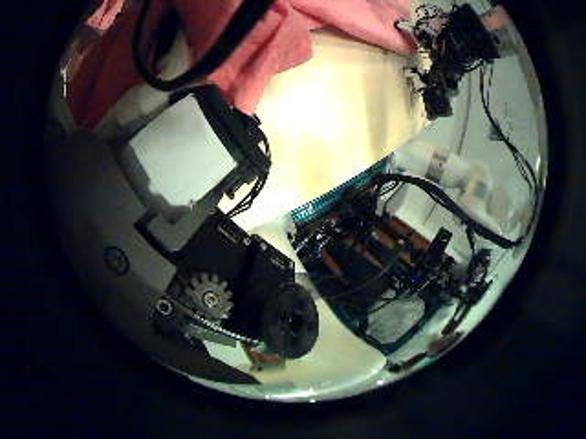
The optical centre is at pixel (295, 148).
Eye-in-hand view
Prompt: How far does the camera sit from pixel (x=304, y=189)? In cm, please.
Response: Roughly 19.6 centimetres

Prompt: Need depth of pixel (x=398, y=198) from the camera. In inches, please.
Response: Roughly 40.6 inches

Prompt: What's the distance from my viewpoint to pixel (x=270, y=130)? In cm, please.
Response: Roughly 14.4 centimetres

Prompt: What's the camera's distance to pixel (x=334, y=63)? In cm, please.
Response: Roughly 14.8 centimetres

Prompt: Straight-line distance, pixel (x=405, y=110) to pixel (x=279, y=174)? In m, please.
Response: Roughly 0.315 metres

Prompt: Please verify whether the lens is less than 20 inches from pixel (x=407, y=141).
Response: Yes

